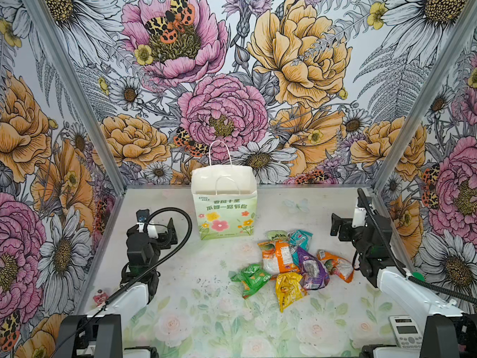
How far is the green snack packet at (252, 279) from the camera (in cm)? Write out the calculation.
Opposite edges: (245, 268), (260, 290)
Actual size ~ 9.1 cm
Size in the image = sqrt((260 - 245)**2 + (290 - 268)**2) = 27 px
Focal length ~ 270 px
Distance = focal length * actual size / size in the image = 270 * 9.1 / 27 = 91.0 cm
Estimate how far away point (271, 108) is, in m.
0.994
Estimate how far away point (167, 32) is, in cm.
80.7
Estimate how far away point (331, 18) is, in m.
0.788
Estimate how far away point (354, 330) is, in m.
0.838
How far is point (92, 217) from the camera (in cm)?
104.1
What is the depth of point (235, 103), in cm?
97.7
